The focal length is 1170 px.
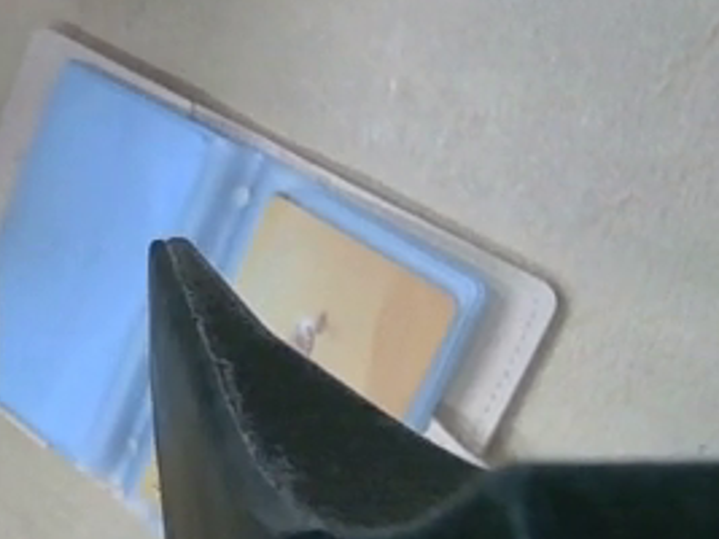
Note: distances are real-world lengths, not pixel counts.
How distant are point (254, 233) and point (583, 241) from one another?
0.075 meters

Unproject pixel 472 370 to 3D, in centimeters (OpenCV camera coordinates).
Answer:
(2.3, 2.1, 27.0)

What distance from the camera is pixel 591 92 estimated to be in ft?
0.861

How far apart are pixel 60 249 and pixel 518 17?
132mm

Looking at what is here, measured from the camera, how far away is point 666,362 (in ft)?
0.845

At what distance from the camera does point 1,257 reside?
0.319 metres

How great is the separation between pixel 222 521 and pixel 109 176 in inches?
9.06

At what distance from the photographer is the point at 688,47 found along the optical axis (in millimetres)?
254

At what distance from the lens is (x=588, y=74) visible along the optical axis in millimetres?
262

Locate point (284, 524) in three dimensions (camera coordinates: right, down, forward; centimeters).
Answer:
(-0.4, 1.3, 6.3)

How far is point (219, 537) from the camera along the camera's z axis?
8.7 centimetres

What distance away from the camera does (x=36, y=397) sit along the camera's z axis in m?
0.311

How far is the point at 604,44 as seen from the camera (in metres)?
0.261

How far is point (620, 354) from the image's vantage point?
261 mm

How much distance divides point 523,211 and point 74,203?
117 mm

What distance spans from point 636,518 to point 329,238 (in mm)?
242

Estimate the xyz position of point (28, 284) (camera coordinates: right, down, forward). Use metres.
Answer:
(-0.090, 0.005, 0.313)
